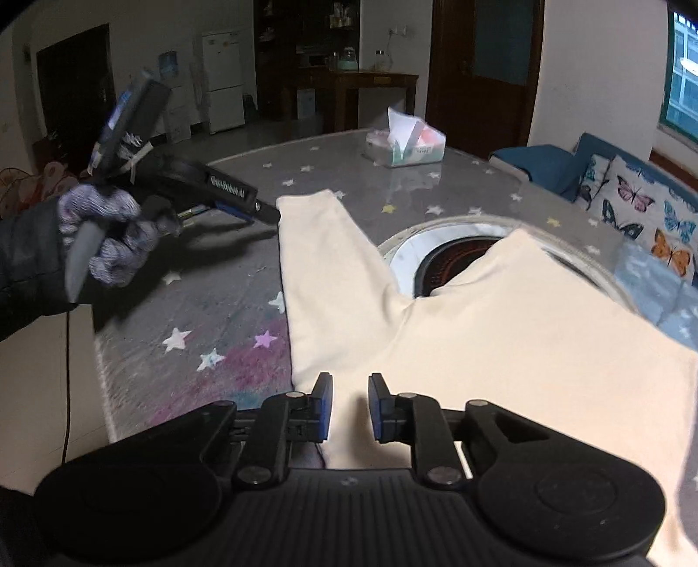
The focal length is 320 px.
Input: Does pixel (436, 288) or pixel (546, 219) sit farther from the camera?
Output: pixel (546, 219)
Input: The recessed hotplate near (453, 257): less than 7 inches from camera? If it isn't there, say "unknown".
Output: no
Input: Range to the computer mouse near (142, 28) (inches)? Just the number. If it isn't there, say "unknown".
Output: unknown
